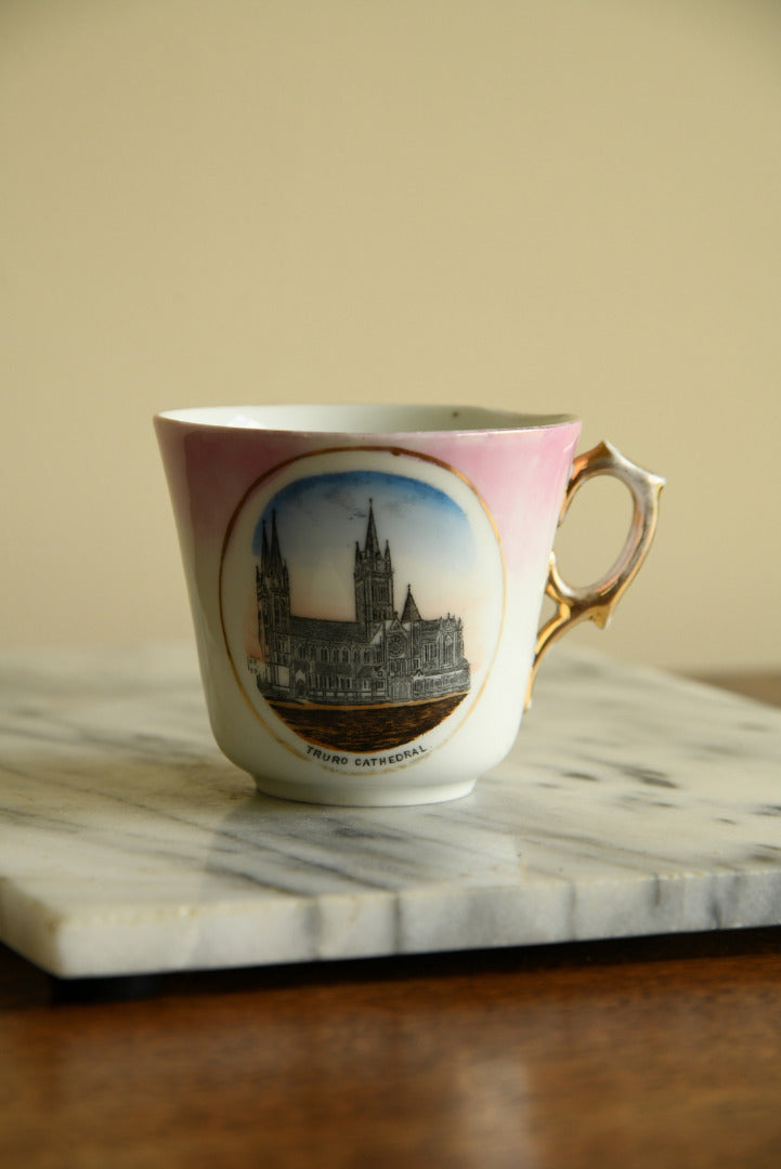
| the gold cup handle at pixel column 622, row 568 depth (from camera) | 41.2 cm |
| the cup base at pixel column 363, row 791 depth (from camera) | 38.7 cm |
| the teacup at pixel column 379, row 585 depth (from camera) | 37.1 cm |
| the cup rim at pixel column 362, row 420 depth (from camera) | 43.5 cm |
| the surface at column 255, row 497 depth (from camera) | 37.2 cm |
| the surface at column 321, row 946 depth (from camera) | 33.5 cm |
